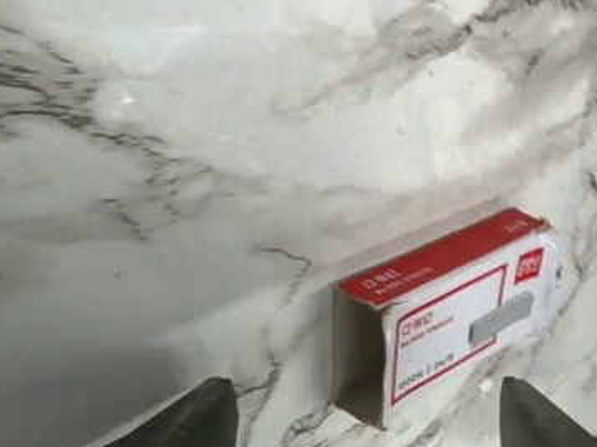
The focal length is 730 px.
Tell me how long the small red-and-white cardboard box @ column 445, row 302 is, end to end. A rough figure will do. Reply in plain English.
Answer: In real life, the small red-and-white cardboard box @ column 445, row 302 is about 0.07 meters long.
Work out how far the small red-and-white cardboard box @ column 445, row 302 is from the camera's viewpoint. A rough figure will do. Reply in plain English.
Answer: The depth at the small red-and-white cardboard box @ column 445, row 302 is 0.18 meters.
